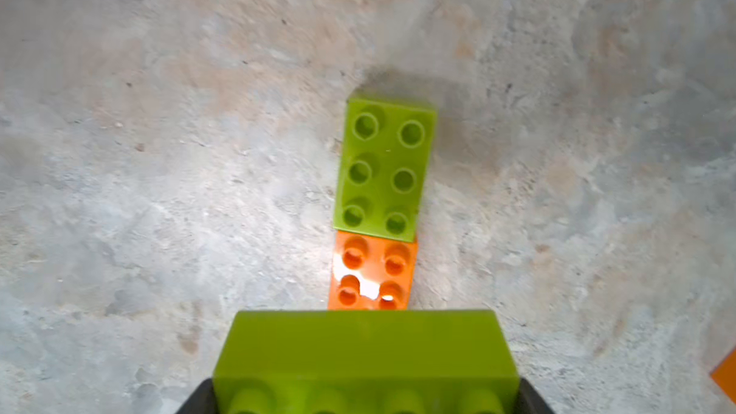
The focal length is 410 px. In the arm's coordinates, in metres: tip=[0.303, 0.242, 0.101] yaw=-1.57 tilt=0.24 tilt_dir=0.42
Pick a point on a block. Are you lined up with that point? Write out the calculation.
Block: at (352, 396)
Where the gripper would land: (361, 394)
Offset right in the image ≈ -0.001 m
Offset up in the image ≈ 0.008 m
Image right, in the arm's axes = (cos(yaw), sin(yaw)) = (cos(-1.57), sin(-1.57)) = (0.001, -1.000)
Image up, in the arm's axes = (-sin(yaw), cos(yaw)) = (1.000, 0.001)
Move = offset right × image right + offset up × image up = -0.001 × (0.001, -1.000) + 0.008 × (1.000, 0.001) = (0.008, 0.001) m
Target = tip + move = (0.303, 0.242) + (0.008, 0.001) = (0.311, 0.243) m
Distance to move = √(0.008² + 0.001²) = 0.008 m
Lined up (within 0.02 m)? 0.008 < 0.02, so yes
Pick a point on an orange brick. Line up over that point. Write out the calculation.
Orange brick: at (372, 272)
Where the gripper would land: (361, 394)
Offset right in the image ≈ -0.003 m
Offset up in the image ≈ -0.007 m, ignoring height (the point only appears above the landing spot because of the viewpoint)
Image right, in the arm's axes = (cos(yaw), sin(yaw)) = (cos(-1.57), sin(-1.57)) = (0.001, -1.000)
Image up, in the arm's axes = (-sin(yaw), cos(yaw)) = (1.000, 0.001)
Move = offset right × image right + offset up × image up = -0.003 × (0.001, -1.000) + (-0.007) × (1.000, 0.001) = (-0.007, 0.003) m
Target = tip + move = (0.303, 0.242) + (-0.007, 0.003) = (0.296, 0.245) m
Distance to move = √((-0.007)² + 0.003²) = 0.008 m
Already lined up (within 0.02 m)? 0.008 < 0.02, so yes
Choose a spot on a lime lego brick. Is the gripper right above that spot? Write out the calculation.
Lime lego brick: at (388, 132)
Where the gripper would land: (361, 394)
Offset right in the image ≈ 0.003 m
Offset up in the image ≈ 0.046 m
Image right, in the arm's axes = (cos(yaw), sin(yaw)) = (cos(-1.57), sin(-1.57)) = (0.001, -1.000)
Image up, in the arm's axes = (-sin(yaw), cos(yaw)) = (1.000, 0.001)
Move = offset right × image right + offset up × image up = 0.003 × (0.001, -1.000) + 0.046 × (1.000, 0.001) = (0.046, -0.003) m
Target = tip + move = (0.303, 0.242) + (0.046, -0.003) = (0.349, 0.239) m
Distance to move = √(0.046² + (-0.003)²) = 0.046 m
Lined up (within 0.02 m)? 0.046 ≥ 0.02, so no
